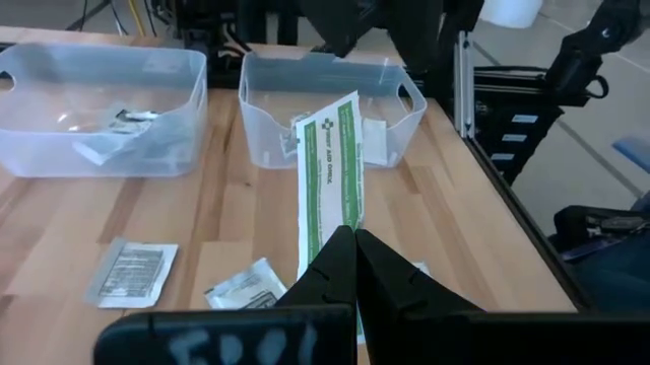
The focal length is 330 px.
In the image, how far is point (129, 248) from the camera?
0.27m

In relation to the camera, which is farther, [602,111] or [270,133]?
[602,111]

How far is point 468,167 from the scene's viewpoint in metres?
0.41

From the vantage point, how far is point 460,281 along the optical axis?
0.937ft

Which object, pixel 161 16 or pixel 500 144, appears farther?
pixel 500 144

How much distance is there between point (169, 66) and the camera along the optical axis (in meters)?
0.40

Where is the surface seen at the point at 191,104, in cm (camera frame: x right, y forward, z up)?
(-12.9, 31.0, 7.6)

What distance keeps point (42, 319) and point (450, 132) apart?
47.4 cm

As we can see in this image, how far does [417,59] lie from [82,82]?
427 mm

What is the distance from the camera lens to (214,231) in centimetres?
29.6

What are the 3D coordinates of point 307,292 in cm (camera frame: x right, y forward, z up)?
(-0.4, 6.4, -2.1)

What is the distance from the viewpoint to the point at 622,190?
68.55 inches

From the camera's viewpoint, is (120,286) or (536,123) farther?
(536,123)

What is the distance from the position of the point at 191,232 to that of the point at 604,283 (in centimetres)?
52.9

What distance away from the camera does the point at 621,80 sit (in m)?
2.90

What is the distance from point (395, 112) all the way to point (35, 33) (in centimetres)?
60.5

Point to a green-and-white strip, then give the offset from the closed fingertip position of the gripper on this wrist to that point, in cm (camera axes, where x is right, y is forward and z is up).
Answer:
(329, 177), offset (-0.9, 2.6, 2.2)

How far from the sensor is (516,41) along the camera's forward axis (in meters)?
3.16
